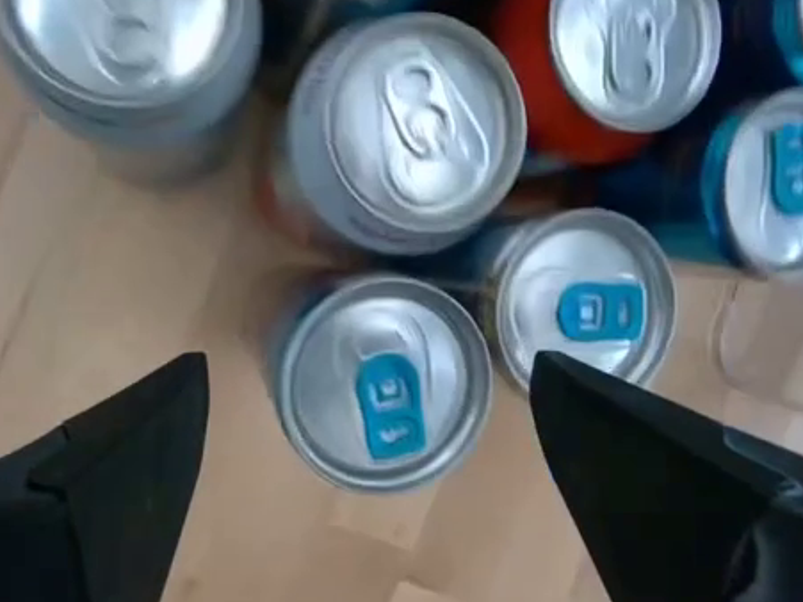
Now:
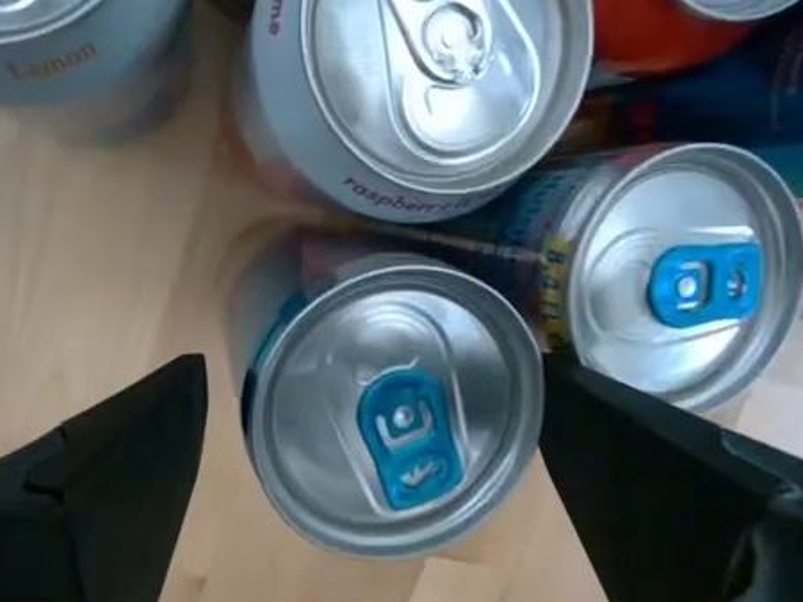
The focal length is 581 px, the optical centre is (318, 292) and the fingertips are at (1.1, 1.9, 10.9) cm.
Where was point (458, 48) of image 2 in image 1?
[431, 133]
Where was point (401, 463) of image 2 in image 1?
[383, 424]
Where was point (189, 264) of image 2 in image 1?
[214, 290]
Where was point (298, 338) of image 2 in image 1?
[315, 326]
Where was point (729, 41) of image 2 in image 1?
[632, 148]
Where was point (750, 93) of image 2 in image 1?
[650, 189]
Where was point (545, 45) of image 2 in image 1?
[493, 136]
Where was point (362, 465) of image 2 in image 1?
[355, 422]
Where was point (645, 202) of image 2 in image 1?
[555, 249]
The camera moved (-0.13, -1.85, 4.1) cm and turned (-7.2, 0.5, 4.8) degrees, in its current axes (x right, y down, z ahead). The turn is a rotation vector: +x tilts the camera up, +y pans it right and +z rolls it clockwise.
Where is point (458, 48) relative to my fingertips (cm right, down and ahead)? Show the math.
Same point in image 1: (431, 133)
Lens distortion: small
Corrected for the turn = (431, 133) rotated by (7.2, -0.5, -4.8) degrees = (413, 42)
Parallax in x = 413 − 458 = -45 px
Pixels from centre = 413 − 318 = 95 px
Depth = (focal length × move right − pixels from centre × move ahead) ÷ parallax = (581 × (-0.13) − 95 × 4.1) ÷ (-45) = (-75.53 − 389.5) ÷ (-45) = -465.03 ÷ (-45) = 10.3 cm
Right of the camera = (x − centre x) × depth ÷ focal length = (458 − 318) × 10.3 ÷ 581 = 2.5 cm
Down from the camera = (y − centre y) × depth ÷ focal length = (48 − 292) × 10.3 ÷ 581 = -4.3 cm
Offset = (right, down, depth) − fingertips = (2.5, -4.3, 10.3) − (1.1, 1.9, 10.9) = (1.4, -6.2, -0.6) cm
Between the fingers? no
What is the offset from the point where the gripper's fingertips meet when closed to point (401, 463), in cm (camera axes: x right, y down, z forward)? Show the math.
Same point in image 1: (383, 424)
Lens distortion: small
Corrected for the turn = (383, 424) rotated by (7.2, -0.5, -4.8) degrees = (384, 343)
Parallax in y = 343 − 463 = -120 px
Pixels from centre = 343 − 292 = 51 px
Depth = (focal length × move down − pixels from centre × move ahead) ÷ parallax = (581 × (-1.85) − 51 × 4.1) ÷ (-120) = (-1074.85 − 209.1) ÷ (-120) = -1283.95 ÷ (-120) = 10.7 cm
Right of the camera = (x − centre x) × depth ÷ focal length = (401 − 318) × 10.7 ÷ 581 = 1.5 cm
Down from the camera = (y − centre y) × depth ÷ focal length = (463 − 292) × 10.7 ÷ 581 = 3.1 cm
Offset = (right, down, depth) − fingertips = (1.5, 3.1, 10.7) − (1.1, 1.9, 10.9) = (0.4, 1.2, -0.2) cm
Between the fingers? maybe
